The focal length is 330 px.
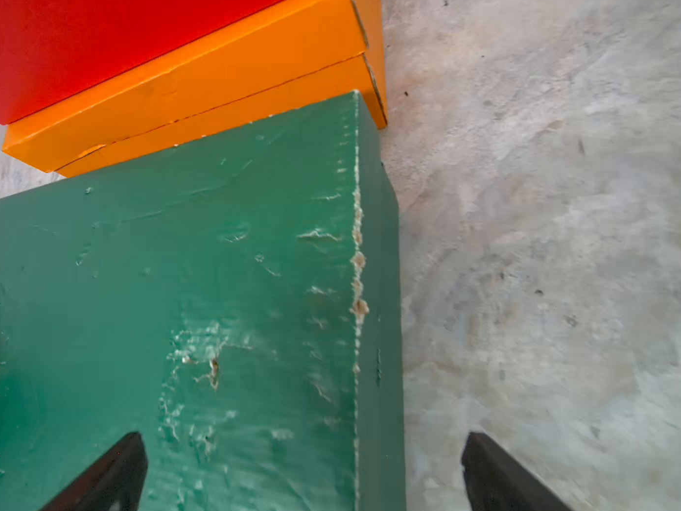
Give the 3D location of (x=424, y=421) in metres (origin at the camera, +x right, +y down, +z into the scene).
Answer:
(0.053, 0.101, 0.217)

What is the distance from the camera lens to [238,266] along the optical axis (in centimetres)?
16.2

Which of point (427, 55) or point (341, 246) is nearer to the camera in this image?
point (341, 246)

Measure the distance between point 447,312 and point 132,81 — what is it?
10.56 inches

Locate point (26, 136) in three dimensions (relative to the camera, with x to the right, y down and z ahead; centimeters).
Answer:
(-27.6, -9.8, 26.8)

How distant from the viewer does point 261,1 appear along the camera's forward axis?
18.7 centimetres

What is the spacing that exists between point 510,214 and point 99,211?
0.910 feet

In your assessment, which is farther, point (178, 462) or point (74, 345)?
point (74, 345)

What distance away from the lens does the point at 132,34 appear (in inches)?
8.00

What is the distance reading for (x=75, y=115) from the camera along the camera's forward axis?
0.808 ft

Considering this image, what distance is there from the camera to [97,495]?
0.219ft

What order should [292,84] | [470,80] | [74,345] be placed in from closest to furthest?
[74,345]
[292,84]
[470,80]

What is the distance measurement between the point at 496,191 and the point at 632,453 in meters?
0.154

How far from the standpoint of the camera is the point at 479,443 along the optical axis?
0.091 metres

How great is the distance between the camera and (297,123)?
0.173 metres

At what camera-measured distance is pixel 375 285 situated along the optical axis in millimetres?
164

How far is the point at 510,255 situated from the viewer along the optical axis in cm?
22.5

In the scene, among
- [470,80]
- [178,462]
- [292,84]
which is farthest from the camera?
[470,80]

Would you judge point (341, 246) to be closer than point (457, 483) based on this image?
Yes

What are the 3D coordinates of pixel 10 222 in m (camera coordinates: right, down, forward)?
(-0.271, -0.026, 0.248)

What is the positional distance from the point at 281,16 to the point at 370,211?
11.9 centimetres

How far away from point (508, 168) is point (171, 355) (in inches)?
9.47

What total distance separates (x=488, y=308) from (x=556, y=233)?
0.060 metres
